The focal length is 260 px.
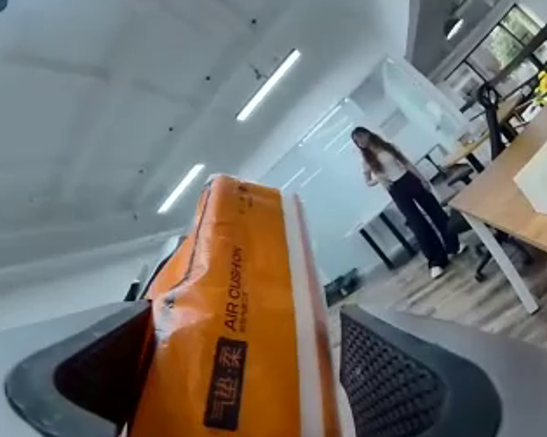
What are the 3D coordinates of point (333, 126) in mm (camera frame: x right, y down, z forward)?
(959, -1410, 3910)

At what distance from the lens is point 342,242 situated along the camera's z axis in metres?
4.107

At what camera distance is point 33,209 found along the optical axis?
124.29 inches

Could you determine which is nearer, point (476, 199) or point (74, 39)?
point (476, 199)

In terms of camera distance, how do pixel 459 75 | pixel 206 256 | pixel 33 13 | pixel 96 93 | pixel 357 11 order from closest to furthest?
pixel 206 256 < pixel 33 13 < pixel 96 93 < pixel 357 11 < pixel 459 75

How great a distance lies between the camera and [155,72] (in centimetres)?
274.3

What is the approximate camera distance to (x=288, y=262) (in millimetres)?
104

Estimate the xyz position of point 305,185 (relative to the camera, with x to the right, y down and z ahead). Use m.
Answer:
(0.525, -0.525, 4.233)

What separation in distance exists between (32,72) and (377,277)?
4.758 m

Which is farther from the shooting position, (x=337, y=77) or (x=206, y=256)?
(x=337, y=77)

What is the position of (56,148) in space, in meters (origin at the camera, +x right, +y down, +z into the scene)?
(-2.796, -0.827, 2.648)

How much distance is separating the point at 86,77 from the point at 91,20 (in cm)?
67.6

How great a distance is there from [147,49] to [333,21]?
120.59 inches

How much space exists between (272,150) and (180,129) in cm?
163.3

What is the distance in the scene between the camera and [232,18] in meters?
2.694

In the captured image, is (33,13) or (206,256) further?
(33,13)

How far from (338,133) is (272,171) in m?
1.268

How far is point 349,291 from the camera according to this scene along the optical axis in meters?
3.807

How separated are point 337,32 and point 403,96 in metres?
1.561

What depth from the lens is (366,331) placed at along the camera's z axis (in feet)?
0.250

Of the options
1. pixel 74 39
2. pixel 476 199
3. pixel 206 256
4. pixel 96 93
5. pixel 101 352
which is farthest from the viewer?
pixel 96 93

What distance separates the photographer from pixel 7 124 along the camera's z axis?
1890mm

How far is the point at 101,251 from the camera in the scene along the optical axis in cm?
366.5
